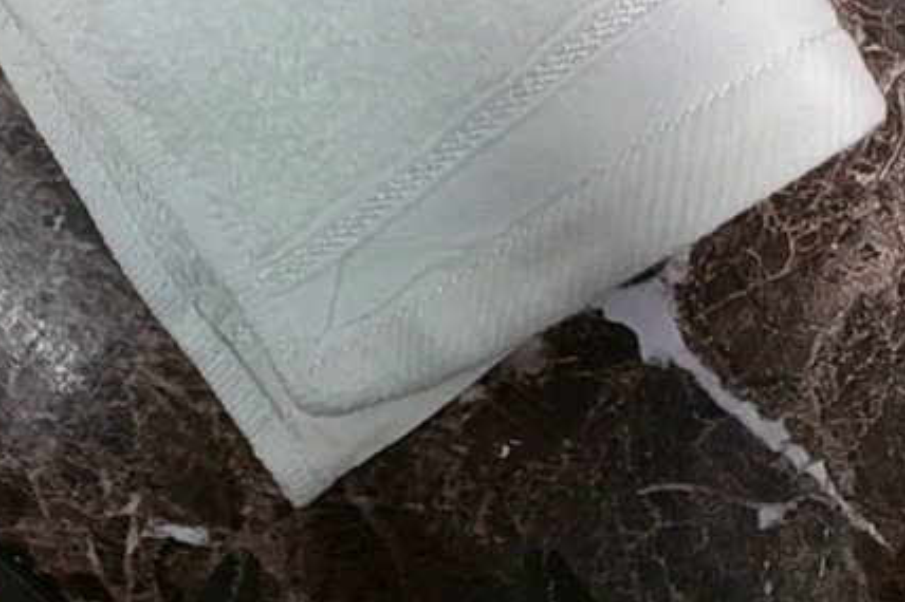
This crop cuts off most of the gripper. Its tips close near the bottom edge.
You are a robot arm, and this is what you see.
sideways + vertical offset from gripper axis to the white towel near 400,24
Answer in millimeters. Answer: 1 right and 67 up
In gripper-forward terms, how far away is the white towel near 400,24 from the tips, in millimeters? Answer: 47
